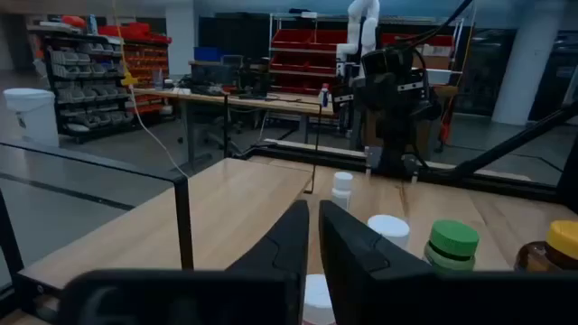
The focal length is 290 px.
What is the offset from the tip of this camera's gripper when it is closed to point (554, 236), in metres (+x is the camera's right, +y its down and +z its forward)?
(0.208, 0.039, 0.130)

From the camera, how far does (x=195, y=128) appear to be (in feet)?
11.465

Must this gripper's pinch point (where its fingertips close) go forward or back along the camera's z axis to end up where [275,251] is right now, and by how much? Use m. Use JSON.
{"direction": "back", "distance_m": 0.043}

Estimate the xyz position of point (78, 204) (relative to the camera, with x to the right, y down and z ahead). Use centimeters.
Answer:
(-160.5, 29.4, 218.1)

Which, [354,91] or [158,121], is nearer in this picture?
[354,91]

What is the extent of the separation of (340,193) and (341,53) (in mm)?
2328

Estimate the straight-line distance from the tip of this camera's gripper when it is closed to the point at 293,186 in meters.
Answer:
0.418

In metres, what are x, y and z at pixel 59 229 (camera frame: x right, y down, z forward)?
(-1.494, 0.414, 1.863)

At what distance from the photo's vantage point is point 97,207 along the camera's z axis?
7.087ft

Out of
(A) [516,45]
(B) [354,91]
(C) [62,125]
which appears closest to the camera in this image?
(B) [354,91]

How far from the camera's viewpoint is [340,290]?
0.079 metres

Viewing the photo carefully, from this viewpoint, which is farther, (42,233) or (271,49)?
(271,49)

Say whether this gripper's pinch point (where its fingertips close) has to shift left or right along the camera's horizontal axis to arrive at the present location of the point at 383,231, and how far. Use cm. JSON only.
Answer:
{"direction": "right", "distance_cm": 8.5}

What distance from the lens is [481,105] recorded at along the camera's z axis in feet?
15.333

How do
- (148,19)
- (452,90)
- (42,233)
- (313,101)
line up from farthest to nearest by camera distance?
(148,19) > (313,101) > (452,90) > (42,233)

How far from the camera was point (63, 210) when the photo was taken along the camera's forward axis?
208.2 cm

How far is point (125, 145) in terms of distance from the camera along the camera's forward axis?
3.487 m

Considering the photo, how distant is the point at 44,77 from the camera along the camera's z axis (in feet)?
11.214

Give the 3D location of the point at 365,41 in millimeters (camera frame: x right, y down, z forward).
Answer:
(605, -1007, 2372)

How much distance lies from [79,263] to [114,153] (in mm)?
3451

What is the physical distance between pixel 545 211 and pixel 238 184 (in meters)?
0.626

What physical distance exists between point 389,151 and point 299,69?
11.701ft

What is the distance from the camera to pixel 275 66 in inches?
163.23

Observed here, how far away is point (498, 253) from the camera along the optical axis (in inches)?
17.40

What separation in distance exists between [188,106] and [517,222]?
9.662 ft

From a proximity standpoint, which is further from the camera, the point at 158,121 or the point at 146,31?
the point at 158,121

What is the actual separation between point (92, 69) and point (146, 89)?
1571mm
